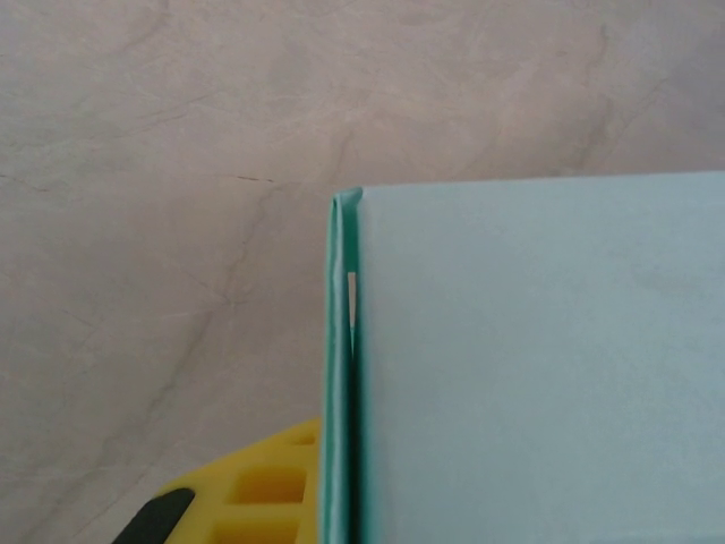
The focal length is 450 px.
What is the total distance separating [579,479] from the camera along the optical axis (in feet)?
0.183

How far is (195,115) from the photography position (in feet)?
0.778

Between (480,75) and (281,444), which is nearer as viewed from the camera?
(281,444)

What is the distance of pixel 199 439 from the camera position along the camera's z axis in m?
0.172

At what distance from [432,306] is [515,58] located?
32.5cm

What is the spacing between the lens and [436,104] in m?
0.287

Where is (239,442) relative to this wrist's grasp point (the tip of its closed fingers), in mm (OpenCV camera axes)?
(-47, 31, 82)

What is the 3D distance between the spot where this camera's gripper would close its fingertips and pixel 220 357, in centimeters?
11.0

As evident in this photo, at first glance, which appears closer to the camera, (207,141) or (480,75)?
(207,141)

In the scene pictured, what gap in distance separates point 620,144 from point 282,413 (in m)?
0.296

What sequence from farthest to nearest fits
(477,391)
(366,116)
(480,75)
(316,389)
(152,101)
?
(480,75) > (366,116) > (152,101) > (316,389) > (477,391)

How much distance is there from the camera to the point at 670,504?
0.174 ft

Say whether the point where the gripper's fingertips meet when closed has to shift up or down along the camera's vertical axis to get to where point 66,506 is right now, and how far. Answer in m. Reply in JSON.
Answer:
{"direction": "down", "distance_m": 0.046}

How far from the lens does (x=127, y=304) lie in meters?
0.187

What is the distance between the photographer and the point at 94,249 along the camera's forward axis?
0.634 ft

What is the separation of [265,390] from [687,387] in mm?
153

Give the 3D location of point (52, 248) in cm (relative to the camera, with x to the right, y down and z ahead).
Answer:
(-13.0, -1.1, 18.9)

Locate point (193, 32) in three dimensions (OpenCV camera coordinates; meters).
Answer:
(-0.097, -0.144, 0.263)

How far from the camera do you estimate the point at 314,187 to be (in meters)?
0.235

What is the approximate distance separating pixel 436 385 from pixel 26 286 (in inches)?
7.36

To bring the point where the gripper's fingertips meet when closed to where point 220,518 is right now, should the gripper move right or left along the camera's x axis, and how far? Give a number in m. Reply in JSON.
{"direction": "left", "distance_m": 0.018}

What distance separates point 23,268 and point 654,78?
454 mm

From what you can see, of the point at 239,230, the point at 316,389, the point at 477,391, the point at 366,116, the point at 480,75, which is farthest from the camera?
the point at 480,75

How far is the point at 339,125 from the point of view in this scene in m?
0.259

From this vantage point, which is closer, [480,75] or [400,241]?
[400,241]

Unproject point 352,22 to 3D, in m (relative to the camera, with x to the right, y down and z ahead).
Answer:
(-0.002, -0.172, 0.302)

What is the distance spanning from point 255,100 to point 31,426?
0.189 metres
